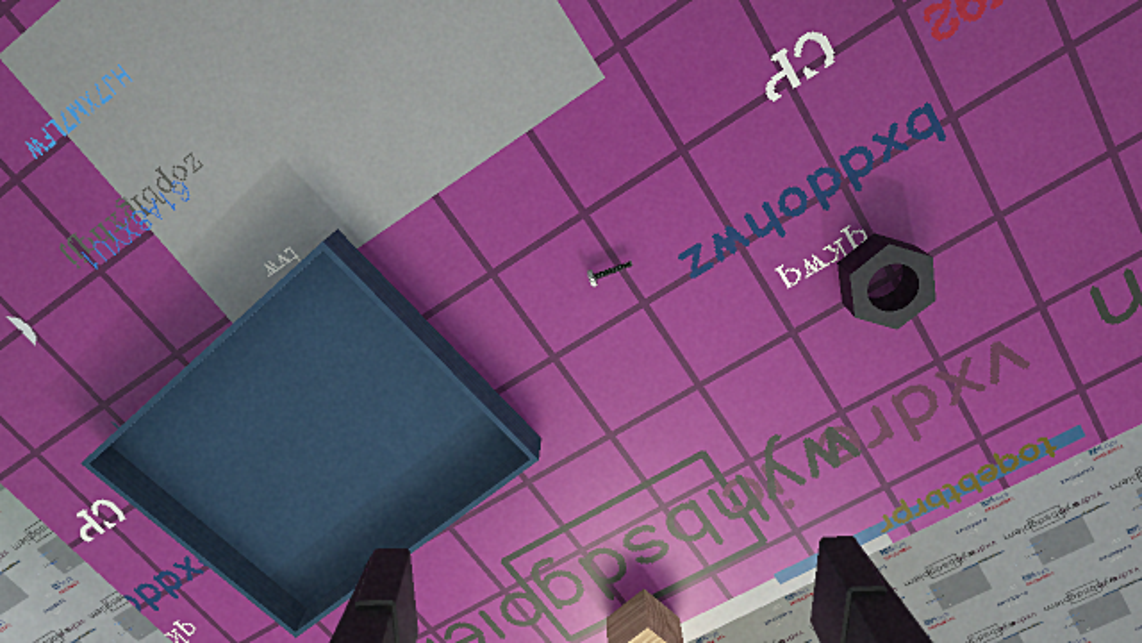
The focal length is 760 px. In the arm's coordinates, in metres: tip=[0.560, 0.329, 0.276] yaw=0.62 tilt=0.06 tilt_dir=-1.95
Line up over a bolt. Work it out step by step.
Bolt: pixel (607, 272)
Going straight down, the gripper lands at: (600, 272)
Offset right in the picture ≈ 0.003 m
Offset up in the picture ≈ 0.000 m
Picture right, in the arm's axes = (cos(yaw), sin(yaw)) = (cos(0.62), sin(0.62)) = (0.814, 0.581)
Picture up, in the arm's axes = (-sin(yaw), cos(yaw)) = (-0.581, 0.814)
Move = offset right × picture right + offset up × picture up = 0.003 × (0.814, 0.581) + 0.000 × (-0.581, 0.814) = (0.002, 0.002) m
Target = tip + move = (0.560, 0.329) + (0.002, 0.002) = (0.562, 0.331) m
Length of the move = √(0.002² + 0.002²) = 0.003 m
Lined up to begin with (within 0.02 m)? 0.003 < 0.02, so yes
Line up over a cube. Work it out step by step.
Cube: pixel (643, 622)
Going straight down, the gripper lands at: (600, 272)
Offset right in the picture ≈ 0.021 m
Offset up in the picture ≈ -0.169 m
Picture right, in the arm's axes = (cos(yaw), sin(yaw)) = (cos(0.62), sin(0.62)) = (0.814, 0.581)
Picture up, in the arm's axes = (-sin(yaw), cos(yaw)) = (-0.581, 0.814)
Move = offset right × picture right + offset up × picture up = 0.021 × (0.814, 0.581) + (-0.169) × (-0.581, 0.814) = (0.115, -0.125) m
Target = tip + move = (0.560, 0.329) + (0.115, -0.125) = (0.675, 0.204) m
Length of the move = √(0.115² + (-0.125)²) = 0.170 m
Lined up to begin with (within 0.02 m)? 0.170 ≥ 0.02, so no
